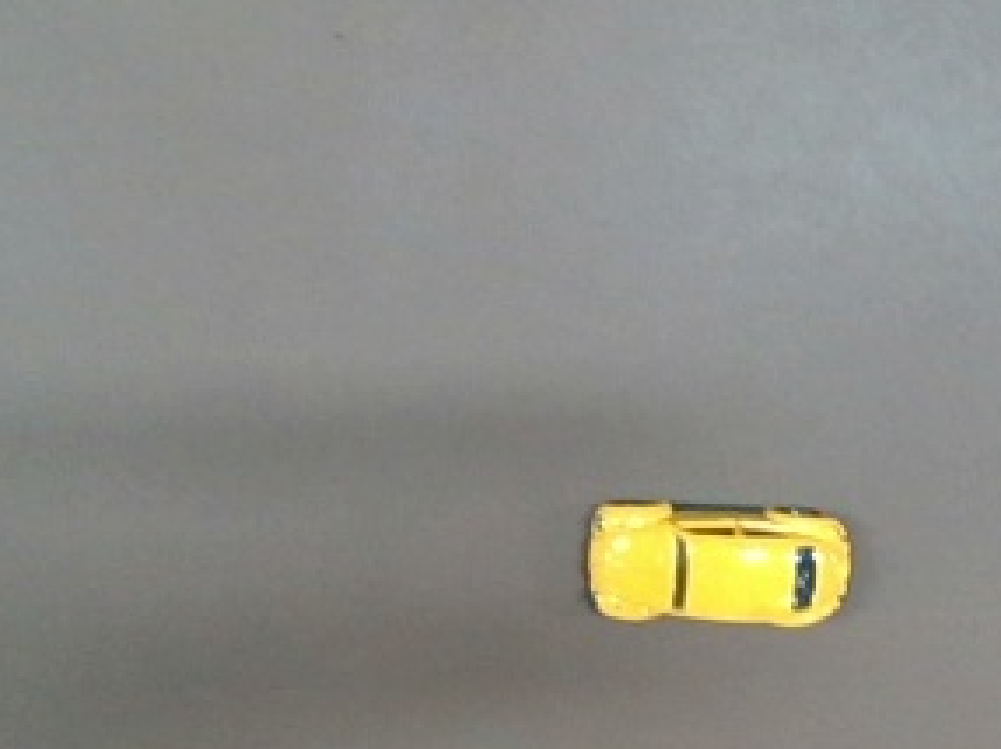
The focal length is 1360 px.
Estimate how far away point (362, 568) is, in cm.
57.4
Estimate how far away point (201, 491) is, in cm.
56.8
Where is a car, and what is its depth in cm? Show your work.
Location: (719, 565)
Endpoints: (585, 559), (851, 570)
Size in pixels = sqrt((851 - 585)**2 + (570 - 559)**2) = 266 px
Real size ~ 10.9 cm
Depth = focal length * real size / size in pixels = 1360 * 10.9 / 266 = 55.7 cm
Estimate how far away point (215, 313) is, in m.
0.56
